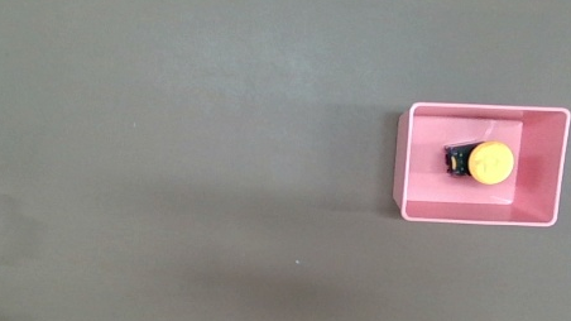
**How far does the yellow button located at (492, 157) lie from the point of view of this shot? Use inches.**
about 17.0 inches

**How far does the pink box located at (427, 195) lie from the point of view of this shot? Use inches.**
about 20.5 inches

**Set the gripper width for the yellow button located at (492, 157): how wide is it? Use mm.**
about 39 millimetres

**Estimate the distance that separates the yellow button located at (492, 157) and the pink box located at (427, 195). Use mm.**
about 98 millimetres

